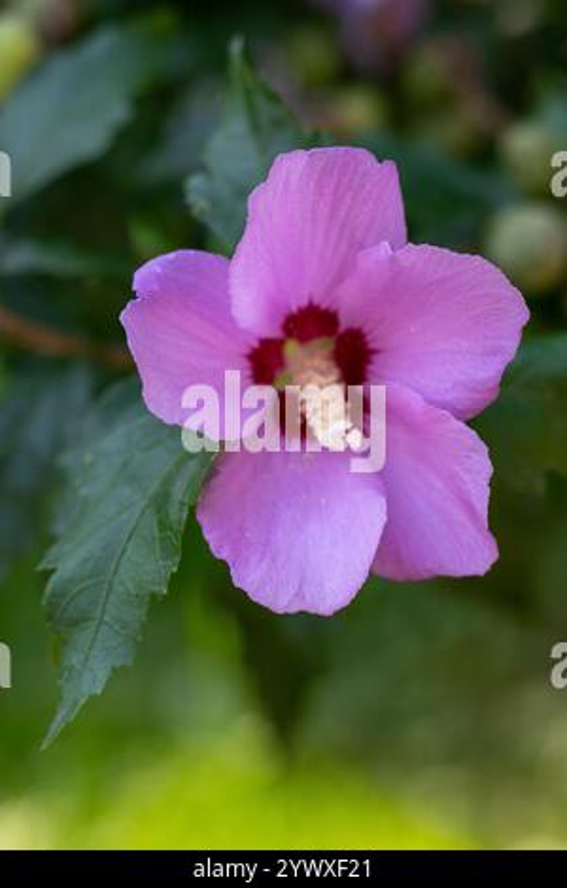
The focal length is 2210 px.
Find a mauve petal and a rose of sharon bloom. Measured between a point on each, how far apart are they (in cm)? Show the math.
Mauve petal: pixel (433, 494), depth: about 40.7 cm
Rose of sharon bloom: pixel (373, 337), depth: about 41.8 cm
Gap in the image plane: about 3.1 cm
Depth gap = 41.8 - 40.7 = 1.1 cm
Distance = sqrt(gap in the image plane^2 + depth gap^2) = sqrt(3.1^2 + 1.1^2) = 3.3 cm
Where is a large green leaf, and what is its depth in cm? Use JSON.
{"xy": [116, 546], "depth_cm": 41.0}
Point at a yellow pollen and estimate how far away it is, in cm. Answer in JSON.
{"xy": [320, 392], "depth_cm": 42.4}
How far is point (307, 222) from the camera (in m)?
0.402
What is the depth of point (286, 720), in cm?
58.4
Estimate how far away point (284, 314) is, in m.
0.415
